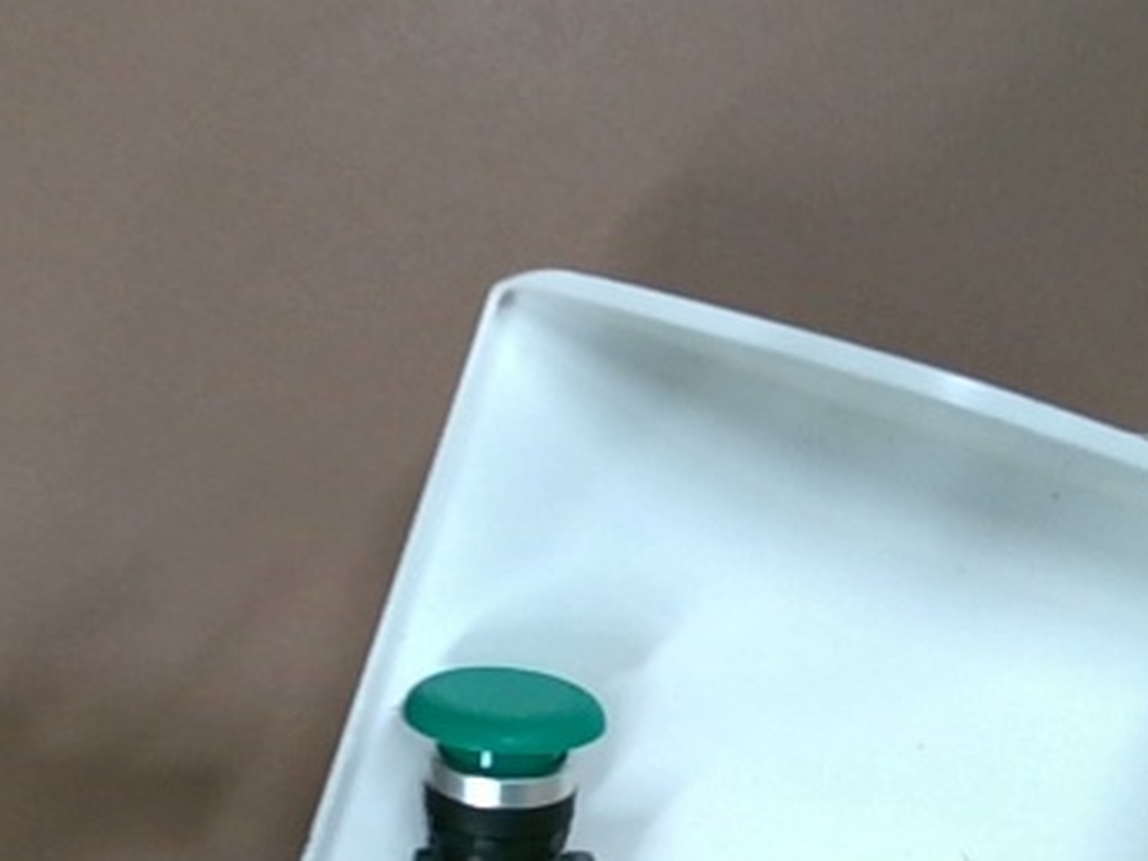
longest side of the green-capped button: 3.6 cm
